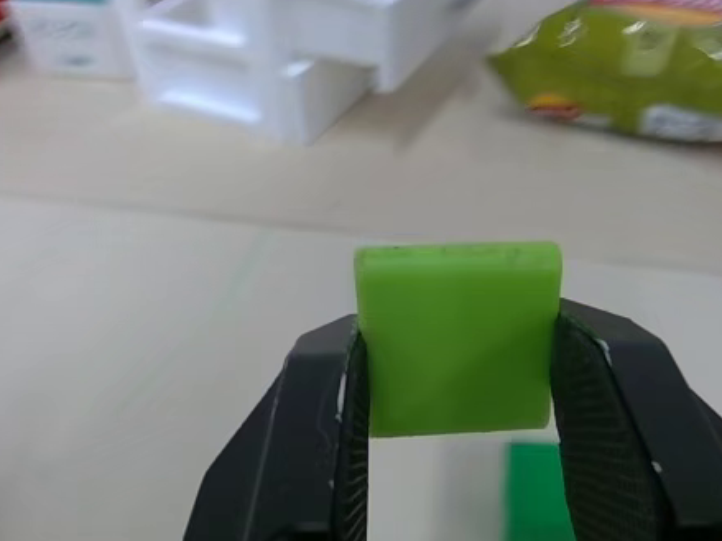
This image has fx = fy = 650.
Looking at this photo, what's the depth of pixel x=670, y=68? Around 34.9 cm.
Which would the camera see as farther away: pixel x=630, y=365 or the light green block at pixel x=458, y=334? The light green block at pixel x=458, y=334.
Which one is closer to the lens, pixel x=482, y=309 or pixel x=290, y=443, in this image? Pixel x=290, y=443.
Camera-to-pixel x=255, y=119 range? Around 42.7 cm.
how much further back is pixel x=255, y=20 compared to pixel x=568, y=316 Around 29.9 cm.
